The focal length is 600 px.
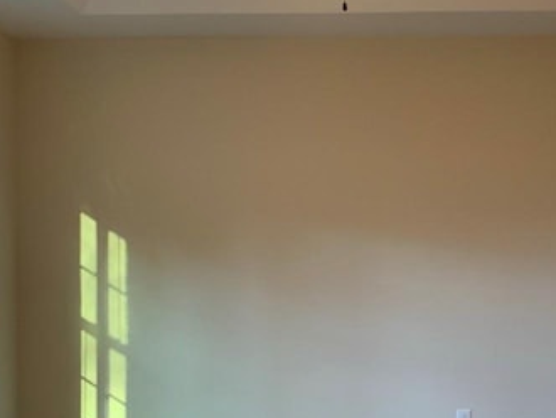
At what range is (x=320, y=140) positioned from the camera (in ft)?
11.4

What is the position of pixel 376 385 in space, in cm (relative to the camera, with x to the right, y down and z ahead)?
(58, 102, 340)

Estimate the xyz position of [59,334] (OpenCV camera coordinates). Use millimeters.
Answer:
(-1265, 737, 3575)

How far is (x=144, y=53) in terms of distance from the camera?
357cm

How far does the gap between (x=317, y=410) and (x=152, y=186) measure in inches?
63.7

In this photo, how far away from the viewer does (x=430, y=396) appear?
3.37 metres

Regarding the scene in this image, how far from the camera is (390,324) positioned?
3407 mm

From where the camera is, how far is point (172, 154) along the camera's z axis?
11.6 feet

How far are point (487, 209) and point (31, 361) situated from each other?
2.80 meters

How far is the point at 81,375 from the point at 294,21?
2351mm

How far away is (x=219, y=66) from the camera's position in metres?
3.53

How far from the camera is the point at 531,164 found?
336cm

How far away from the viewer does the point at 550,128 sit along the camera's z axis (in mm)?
3358

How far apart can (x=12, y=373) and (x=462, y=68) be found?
3139 millimetres

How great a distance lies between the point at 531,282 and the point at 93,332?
2.56m

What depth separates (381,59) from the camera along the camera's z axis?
3454 mm

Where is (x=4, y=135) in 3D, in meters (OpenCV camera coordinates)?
(-1.53, -0.41, 3.49)

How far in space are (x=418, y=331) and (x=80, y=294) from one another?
1985mm
